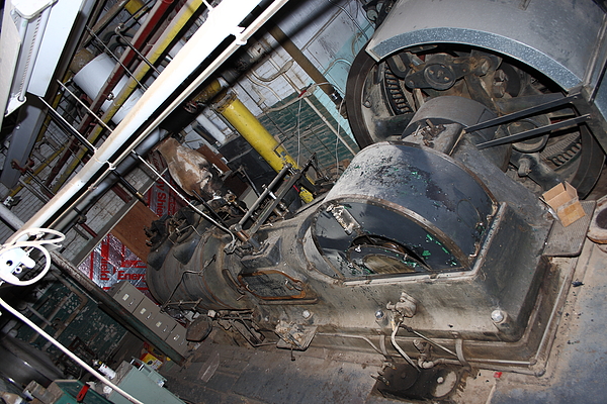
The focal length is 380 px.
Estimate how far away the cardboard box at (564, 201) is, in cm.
204.7
